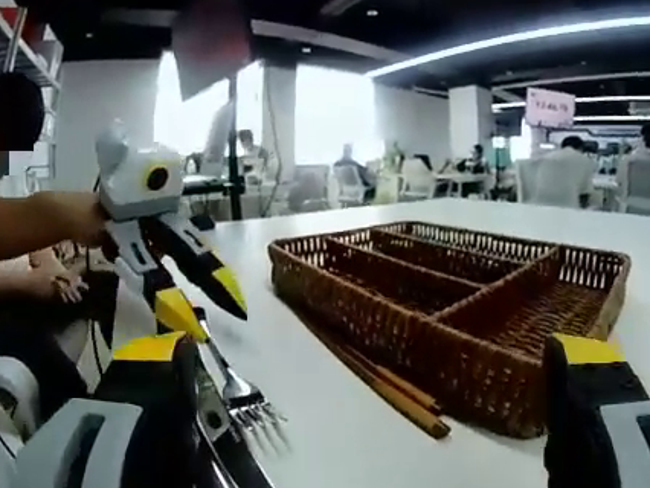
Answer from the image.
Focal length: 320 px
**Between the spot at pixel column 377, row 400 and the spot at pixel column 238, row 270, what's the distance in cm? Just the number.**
31.4

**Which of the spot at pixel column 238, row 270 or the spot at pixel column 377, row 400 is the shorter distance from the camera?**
spot at pixel column 377, row 400

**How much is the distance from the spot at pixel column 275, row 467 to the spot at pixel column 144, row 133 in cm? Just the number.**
454.6

